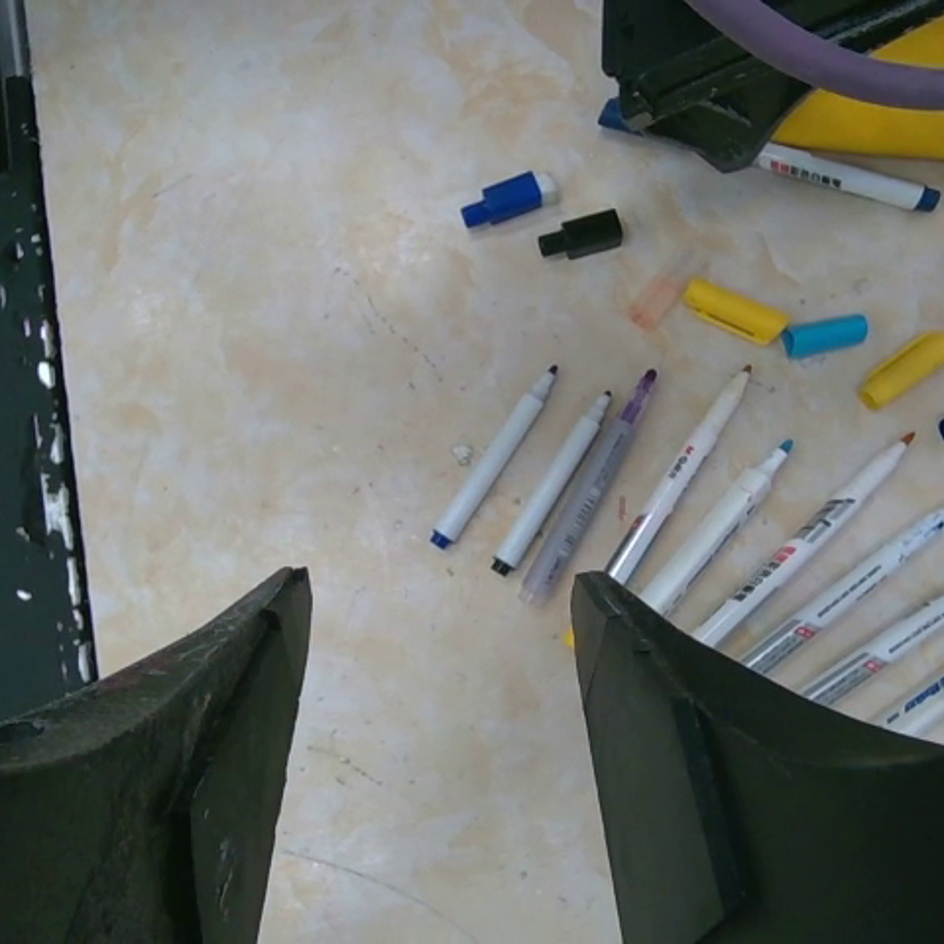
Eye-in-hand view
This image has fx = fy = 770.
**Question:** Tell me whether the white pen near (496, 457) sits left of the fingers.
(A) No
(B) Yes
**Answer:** (A)

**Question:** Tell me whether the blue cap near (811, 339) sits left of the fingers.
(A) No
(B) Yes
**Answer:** (A)

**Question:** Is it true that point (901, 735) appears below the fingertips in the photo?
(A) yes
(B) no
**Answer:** (A)

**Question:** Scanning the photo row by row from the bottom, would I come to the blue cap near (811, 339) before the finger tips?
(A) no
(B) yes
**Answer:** (A)

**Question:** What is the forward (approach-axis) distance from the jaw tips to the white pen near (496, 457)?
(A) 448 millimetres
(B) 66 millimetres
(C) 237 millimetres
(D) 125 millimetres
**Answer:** (D)

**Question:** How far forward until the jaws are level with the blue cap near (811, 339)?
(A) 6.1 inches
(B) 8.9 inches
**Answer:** (A)

